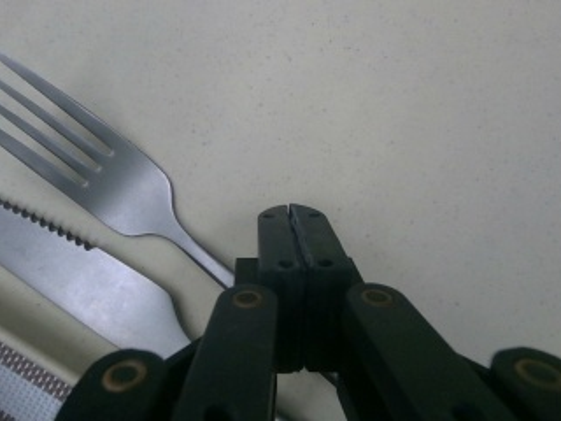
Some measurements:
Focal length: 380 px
What's the z-distance of the fork @ 106,172 from the camera? Tell me briefly. It may not be in the frame, in which case answer "unknown". It's roughly 4.5 inches from the lens.
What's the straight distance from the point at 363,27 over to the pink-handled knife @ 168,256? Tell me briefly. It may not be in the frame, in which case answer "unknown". unknown
knife visible? Yes or no? yes
What's the distance from my viewpoint to the point at 39,260? Tell me briefly. It's 4.4 inches away.
